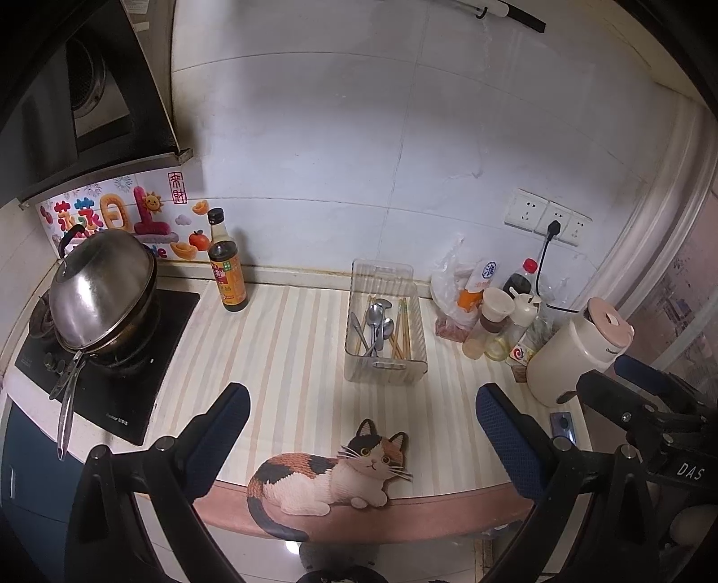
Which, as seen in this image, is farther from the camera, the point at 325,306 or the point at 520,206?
the point at 325,306

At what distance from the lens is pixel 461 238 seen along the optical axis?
0.567 m

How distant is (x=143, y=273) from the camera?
16.09 inches

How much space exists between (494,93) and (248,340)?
676 mm

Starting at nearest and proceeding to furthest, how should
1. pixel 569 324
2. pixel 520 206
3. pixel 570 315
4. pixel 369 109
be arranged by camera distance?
1. pixel 369 109
2. pixel 569 324
3. pixel 520 206
4. pixel 570 315

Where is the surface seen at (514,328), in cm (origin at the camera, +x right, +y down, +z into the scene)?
(32.1, 5.0, 51.0)

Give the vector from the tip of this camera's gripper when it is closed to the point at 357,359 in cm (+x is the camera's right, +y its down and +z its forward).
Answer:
(-0.3, 5.4, 30.4)

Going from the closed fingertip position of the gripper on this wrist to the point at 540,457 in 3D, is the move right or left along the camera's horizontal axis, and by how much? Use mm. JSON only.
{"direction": "right", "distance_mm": 57}

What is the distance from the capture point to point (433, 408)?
0.488 meters

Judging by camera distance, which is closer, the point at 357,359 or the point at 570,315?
the point at 357,359

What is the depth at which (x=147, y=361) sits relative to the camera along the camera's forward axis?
44.5 cm

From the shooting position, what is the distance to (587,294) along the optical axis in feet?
1.857

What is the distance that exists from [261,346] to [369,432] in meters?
0.273

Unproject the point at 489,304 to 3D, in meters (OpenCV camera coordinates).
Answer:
(0.244, 0.000, 0.477)

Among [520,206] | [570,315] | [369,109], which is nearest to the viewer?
[369,109]

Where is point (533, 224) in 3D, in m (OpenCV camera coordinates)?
(0.395, -0.181, 0.518)

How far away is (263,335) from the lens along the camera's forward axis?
1.817 feet

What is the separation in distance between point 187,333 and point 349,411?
388 mm

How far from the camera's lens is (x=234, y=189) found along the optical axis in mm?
479

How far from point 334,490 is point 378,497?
72mm

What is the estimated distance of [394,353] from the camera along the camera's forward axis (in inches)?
22.20

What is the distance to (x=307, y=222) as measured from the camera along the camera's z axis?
1.801ft

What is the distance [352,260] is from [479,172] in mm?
338

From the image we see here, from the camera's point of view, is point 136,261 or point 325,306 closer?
point 136,261

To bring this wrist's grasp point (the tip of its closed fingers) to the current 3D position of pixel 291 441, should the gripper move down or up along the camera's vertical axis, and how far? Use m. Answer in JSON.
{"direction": "down", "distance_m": 0.197}

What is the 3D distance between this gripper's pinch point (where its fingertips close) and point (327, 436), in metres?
0.361

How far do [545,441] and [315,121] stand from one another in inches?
19.76
